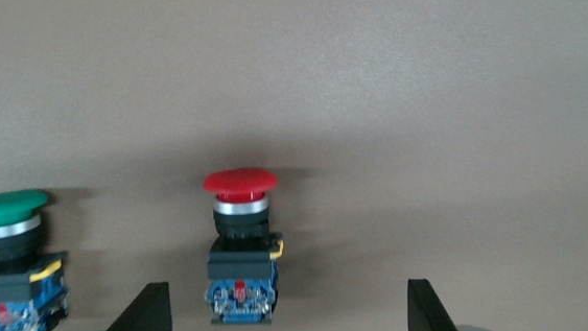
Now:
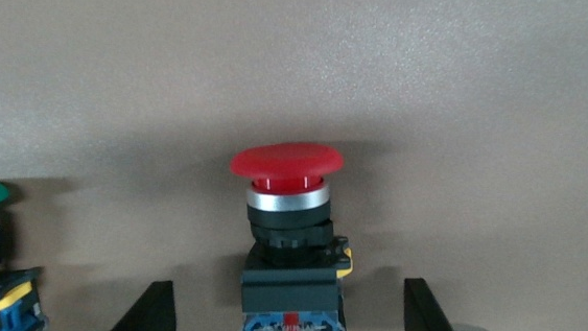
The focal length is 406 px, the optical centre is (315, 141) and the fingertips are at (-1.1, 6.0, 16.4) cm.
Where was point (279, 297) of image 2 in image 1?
[232, 270]
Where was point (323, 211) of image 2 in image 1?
[263, 215]
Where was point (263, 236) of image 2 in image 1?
[223, 230]
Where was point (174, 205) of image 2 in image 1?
[164, 208]
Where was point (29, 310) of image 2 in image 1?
[58, 281]
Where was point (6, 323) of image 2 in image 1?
[44, 288]
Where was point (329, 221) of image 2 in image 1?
[266, 221]
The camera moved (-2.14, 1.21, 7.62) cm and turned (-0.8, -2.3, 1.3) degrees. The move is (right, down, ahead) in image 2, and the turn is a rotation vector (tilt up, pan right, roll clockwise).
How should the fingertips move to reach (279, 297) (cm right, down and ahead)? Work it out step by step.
Same point in image 1: (232, 270)
Lens distortion: small
Corrected for the turn = (232, 270) rotated by (0.8, 2.3, -1.3) degrees = (252, 265)
Shift in y = 265 - 297 = -32 px
Pixels from centre = 265 - 141 = 124 px
Depth = (focal length * move down - pixels from centre * move ahead) / shift = (406 * 1.21 - 124 * 7.62) / (-32) = (491.26 - 944.88) / (-32) = -453.62 / (-32) = 14.2 cm
Right of the camera = (x - centre x) * depth / focal length = (279 - 315) * 14.2 / 406 = -1.3 cm
Down from the camera = (y - centre y) * depth / focal length = (297 - 141) * 14.2 / 406 = 5.5 cm
From the fingertips = (right, down, depth) - fingertips = (-1.3, 5.5, 14.2) - (-1.1, 6.0, 16.4) = (-0.2, -0.5, -2.2) cm
Between the fingers? yes
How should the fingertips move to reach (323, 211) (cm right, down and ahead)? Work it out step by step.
Same point in image 1: (263, 215)
Lens distortion: small
Corrected for the turn = (263, 215) rotated by (0.8, 2.3, -1.3) degrees = (281, 210)
Shift in x = 281 - 323 = -42 px
Pixels from centre = 281 - 315 = -34 px
Depth = (focal length * move right - pixels from centre * move ahead) / shift = (406 * (-2.14) - (-34) * 7.62) / (-42) = (-868.84 - (-259.08)) / (-42) = -609.76 / (-42) = 14.5 cm
Right of the camera = (x - centre x) * depth / focal length = (323 - 315) * 14.5 / 406 = 0.3 cm
Down from the camera = (y - centre y) * depth / focal length = (211 - 141) * 14.5 / 406 = 2.5 cm
From the fingertips = (right, down, depth) - fingertips = (0.3, 2.5, 14.5) - (-1.1, 6.0, 16.4) = (1.4, -3.5, -1.9) cm
Between the fingers? no
